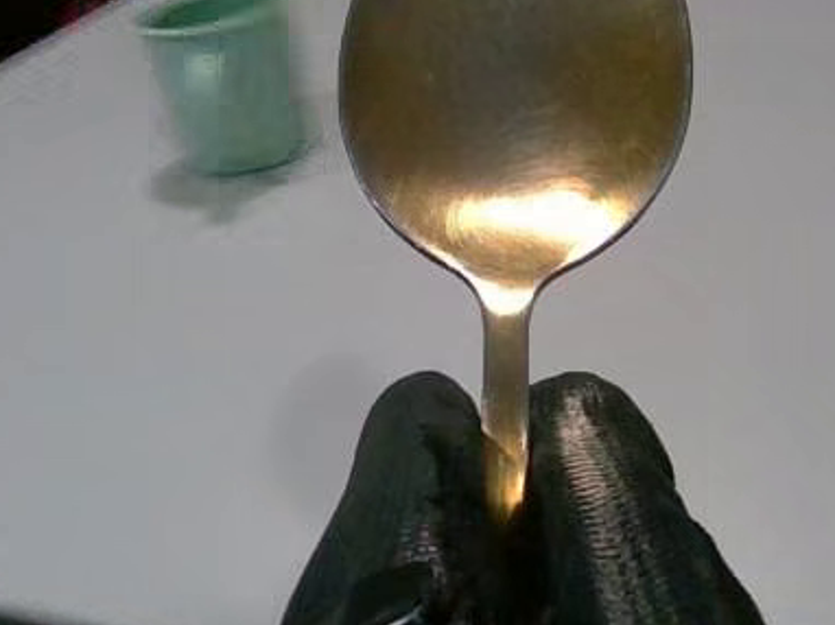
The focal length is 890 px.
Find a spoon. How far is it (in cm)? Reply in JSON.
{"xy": [516, 86], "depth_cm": 11.2}
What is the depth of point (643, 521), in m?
0.070
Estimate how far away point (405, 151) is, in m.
0.114
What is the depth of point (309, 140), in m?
0.488
